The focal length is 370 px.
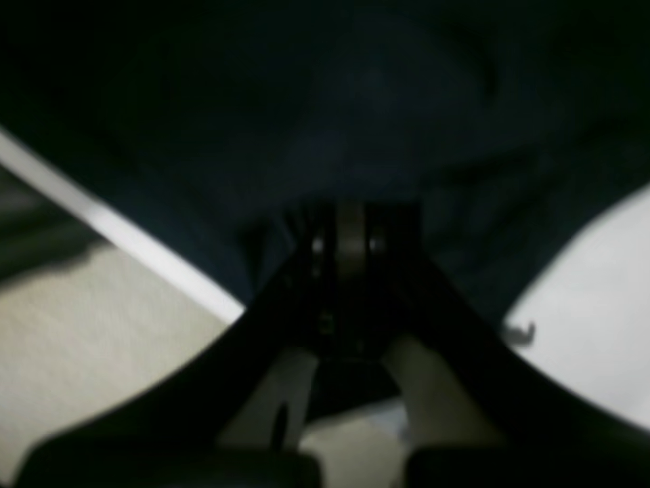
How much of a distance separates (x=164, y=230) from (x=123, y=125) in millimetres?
54

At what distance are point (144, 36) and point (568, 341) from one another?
291 mm

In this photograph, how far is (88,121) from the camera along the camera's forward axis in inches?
7.41

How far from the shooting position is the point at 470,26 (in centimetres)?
16.4

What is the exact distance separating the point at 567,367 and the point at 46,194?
1.067 ft

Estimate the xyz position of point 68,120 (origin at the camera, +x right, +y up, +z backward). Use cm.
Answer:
(-12.3, 6.0, -18.8)

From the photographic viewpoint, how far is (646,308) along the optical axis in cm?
21.5

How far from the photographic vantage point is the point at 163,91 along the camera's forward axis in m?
0.182

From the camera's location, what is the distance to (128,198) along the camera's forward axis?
0.197m

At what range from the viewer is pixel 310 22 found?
169mm

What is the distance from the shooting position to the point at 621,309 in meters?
0.217

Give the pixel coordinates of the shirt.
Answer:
[361,102]

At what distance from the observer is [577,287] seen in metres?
0.213

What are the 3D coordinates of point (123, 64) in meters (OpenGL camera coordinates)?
(-0.093, 0.083, -0.180)

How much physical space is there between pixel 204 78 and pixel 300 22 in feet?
0.170
